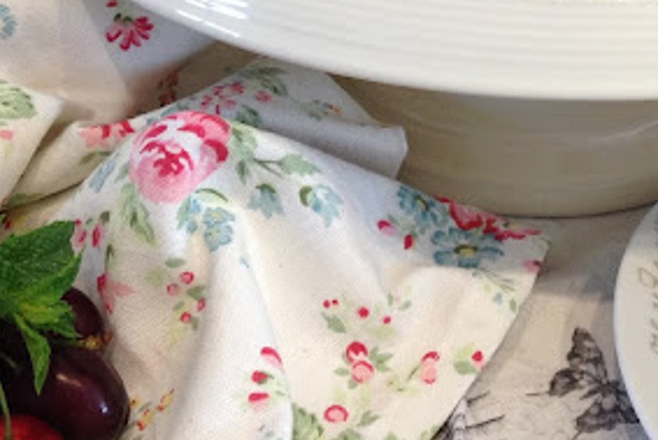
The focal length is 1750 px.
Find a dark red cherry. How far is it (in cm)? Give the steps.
Location: (75, 399)
Endpoints: (24, 368), (126, 427)
Size in the image = sqrt((126 - 24)^2 + (427 - 368)^2) = 118 px
Physical size: about 2.5 cm
Depth = focal length * physical size / size in the image = 1750 * 2.5 / 118 = 37.1 cm
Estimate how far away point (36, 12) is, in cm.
47.7
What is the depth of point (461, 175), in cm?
47.9
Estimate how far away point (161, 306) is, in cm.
39.8
